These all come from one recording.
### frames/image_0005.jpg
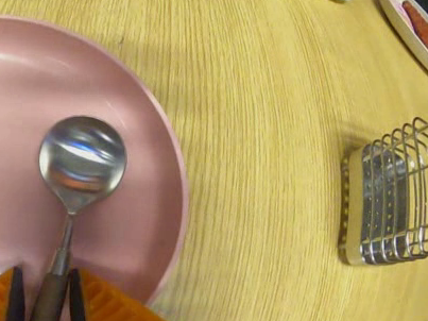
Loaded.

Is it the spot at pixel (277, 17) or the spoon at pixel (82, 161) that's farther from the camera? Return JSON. {"result": "spot at pixel (277, 17)"}
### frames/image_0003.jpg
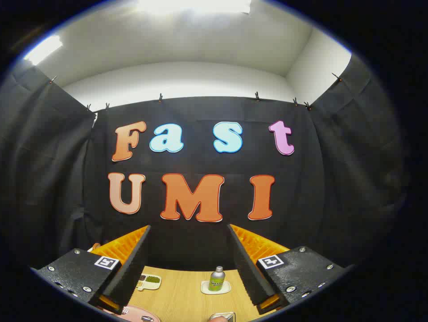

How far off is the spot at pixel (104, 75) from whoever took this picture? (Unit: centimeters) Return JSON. {"result_cm": 146.7}
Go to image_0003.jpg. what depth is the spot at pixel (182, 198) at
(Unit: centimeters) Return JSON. {"result_cm": 78.3}
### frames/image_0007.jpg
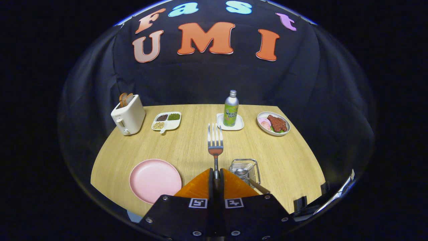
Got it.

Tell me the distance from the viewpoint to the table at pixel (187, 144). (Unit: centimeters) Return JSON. {"result_cm": 45.2}
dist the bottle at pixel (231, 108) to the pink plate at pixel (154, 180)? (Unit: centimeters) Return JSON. {"result_cm": 44.4}
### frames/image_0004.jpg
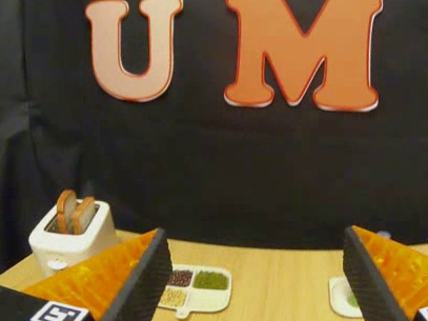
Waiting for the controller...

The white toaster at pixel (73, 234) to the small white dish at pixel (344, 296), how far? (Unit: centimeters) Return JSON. {"result_cm": 52.3}
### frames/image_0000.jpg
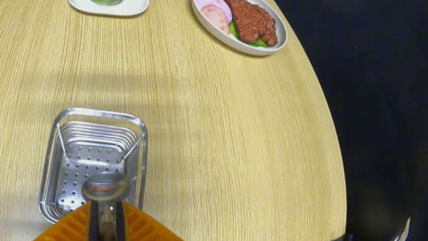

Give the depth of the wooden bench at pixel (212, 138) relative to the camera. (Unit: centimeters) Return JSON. {"result_cm": 33.4}
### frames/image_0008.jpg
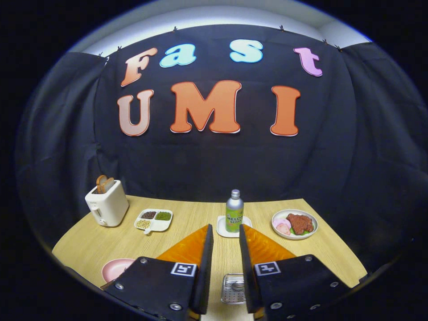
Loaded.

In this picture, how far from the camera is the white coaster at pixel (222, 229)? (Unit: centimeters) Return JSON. {"result_cm": 49.7}
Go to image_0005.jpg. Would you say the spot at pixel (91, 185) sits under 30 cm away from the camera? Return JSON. {"result": true}
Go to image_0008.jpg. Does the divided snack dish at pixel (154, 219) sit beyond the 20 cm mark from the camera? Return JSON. {"result": true}
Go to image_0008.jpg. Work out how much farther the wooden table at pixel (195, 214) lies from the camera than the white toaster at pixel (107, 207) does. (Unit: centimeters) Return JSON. {"result_cm": 19.1}
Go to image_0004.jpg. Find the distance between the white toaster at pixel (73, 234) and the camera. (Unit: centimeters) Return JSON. {"result_cm": 59.6}
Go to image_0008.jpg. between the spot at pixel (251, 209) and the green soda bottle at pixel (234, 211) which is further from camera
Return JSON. {"result": "spot at pixel (251, 209)"}
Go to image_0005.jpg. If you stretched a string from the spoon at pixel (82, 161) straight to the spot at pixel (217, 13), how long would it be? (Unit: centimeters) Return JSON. {"result_cm": 20.2}
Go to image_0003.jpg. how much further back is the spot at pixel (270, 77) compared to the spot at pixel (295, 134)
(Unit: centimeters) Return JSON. {"result_cm": 77.2}
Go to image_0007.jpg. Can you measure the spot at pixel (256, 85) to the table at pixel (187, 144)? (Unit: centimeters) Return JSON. {"result_cm": 62.9}
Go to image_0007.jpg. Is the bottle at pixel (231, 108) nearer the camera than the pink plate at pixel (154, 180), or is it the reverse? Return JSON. {"result": "pink plate"}
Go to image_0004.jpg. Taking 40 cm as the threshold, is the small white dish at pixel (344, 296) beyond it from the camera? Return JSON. {"result": true}
